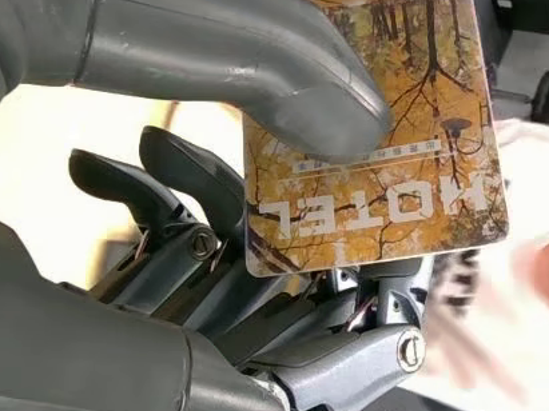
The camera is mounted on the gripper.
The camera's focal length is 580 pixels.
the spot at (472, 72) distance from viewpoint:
11.7 cm.
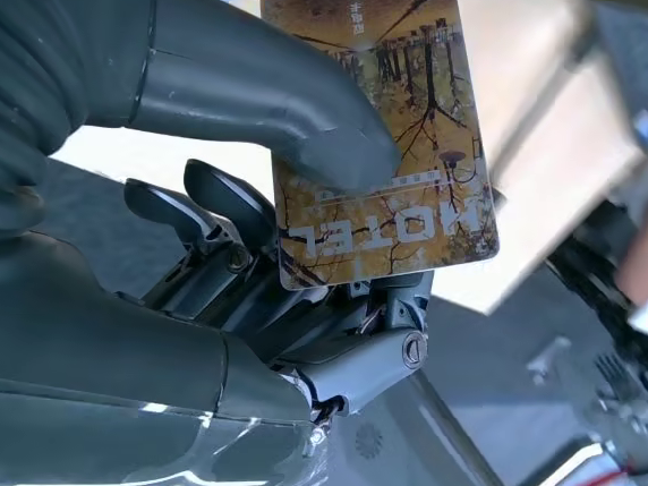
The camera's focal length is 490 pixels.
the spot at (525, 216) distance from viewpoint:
51.1 cm.
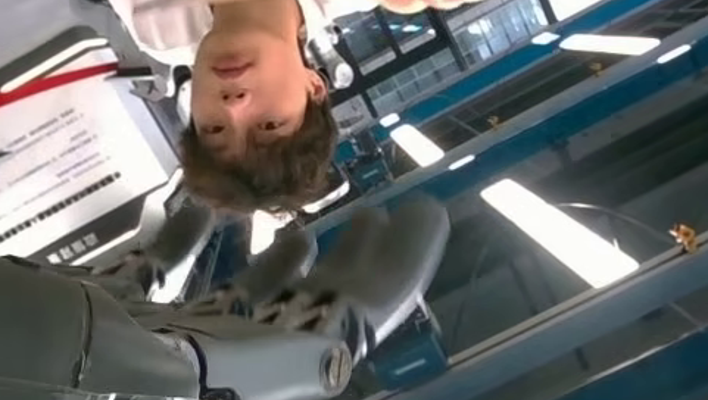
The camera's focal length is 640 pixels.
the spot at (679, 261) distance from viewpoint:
247.1 cm.
